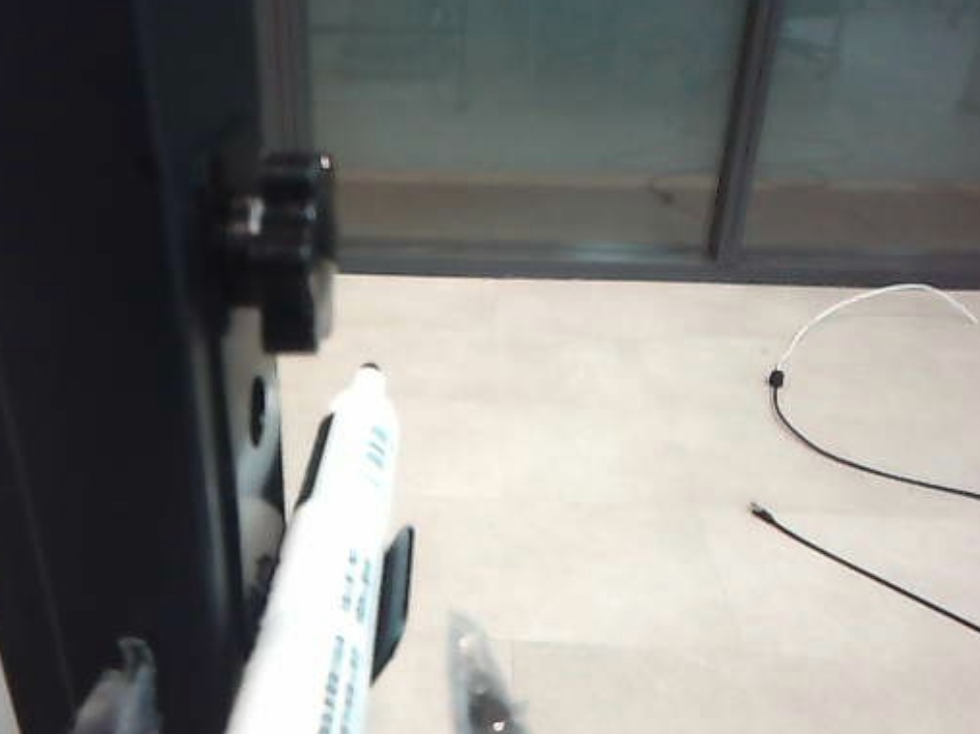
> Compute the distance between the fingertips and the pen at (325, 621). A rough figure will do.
1 cm.
